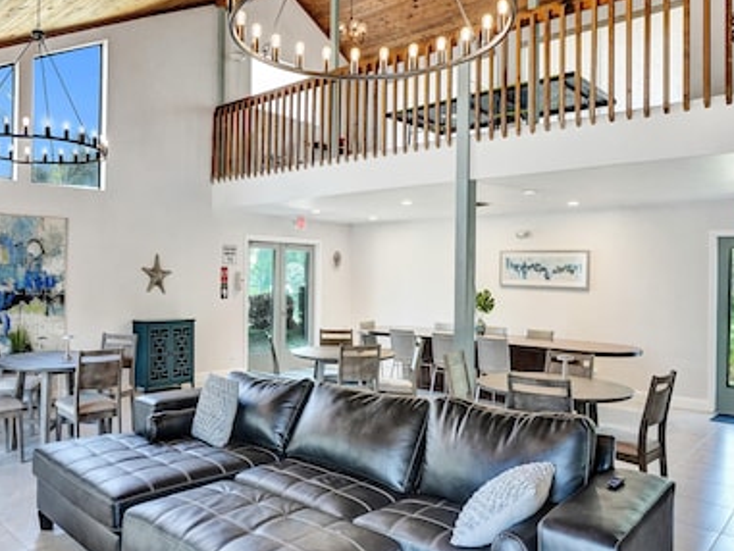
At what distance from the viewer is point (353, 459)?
11.1ft

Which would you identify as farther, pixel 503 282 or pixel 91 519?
pixel 503 282

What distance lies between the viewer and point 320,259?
1012cm

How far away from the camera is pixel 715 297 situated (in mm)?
7519

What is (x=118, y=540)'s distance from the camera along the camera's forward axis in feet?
9.21

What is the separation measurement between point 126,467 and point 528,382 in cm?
274

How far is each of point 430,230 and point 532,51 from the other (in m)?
4.72

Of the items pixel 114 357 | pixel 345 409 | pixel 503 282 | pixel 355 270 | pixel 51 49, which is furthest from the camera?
pixel 355 270

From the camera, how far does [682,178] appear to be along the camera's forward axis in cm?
568

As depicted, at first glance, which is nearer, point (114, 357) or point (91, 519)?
point (91, 519)

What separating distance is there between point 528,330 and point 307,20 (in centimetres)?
575

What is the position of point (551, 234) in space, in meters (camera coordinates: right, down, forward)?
(2.33, -0.53, 8.58)

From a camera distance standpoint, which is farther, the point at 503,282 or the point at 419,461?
the point at 503,282

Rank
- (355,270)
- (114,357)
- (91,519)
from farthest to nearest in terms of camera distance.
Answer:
1. (355,270)
2. (114,357)
3. (91,519)

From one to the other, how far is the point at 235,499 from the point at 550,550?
136 centimetres

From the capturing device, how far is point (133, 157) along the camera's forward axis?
24.6 ft

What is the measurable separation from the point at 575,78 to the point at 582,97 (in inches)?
25.7

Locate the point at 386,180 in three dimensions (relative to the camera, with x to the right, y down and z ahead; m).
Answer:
(0.17, -0.94, 6.36)

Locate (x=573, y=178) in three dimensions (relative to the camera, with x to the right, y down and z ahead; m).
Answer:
(1.71, -0.82, 5.65)

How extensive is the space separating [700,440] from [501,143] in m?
3.34

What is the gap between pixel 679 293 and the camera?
25.4 feet

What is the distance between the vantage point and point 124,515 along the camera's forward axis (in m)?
2.81

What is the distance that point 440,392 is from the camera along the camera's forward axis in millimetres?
8020
